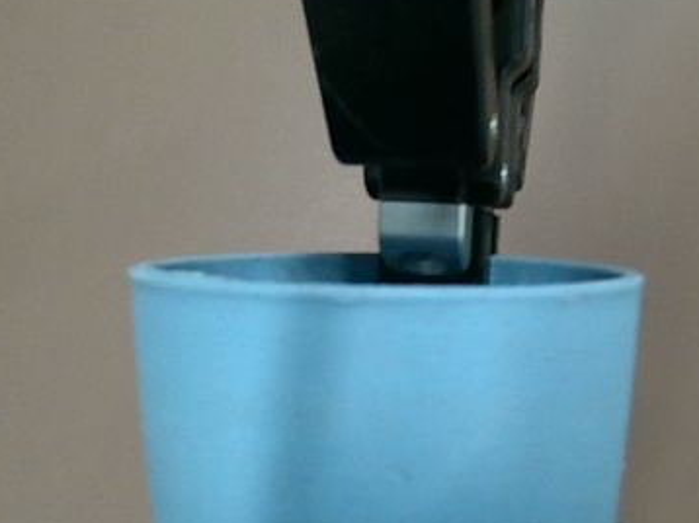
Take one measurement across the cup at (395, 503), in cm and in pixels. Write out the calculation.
True span ≈ 7.0 cm
Edge pixels: (151, 503), (616, 503)
Span in pixels = 616 - 151 = 465 px
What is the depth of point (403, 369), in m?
0.094
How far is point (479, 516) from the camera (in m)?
0.101
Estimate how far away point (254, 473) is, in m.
0.098
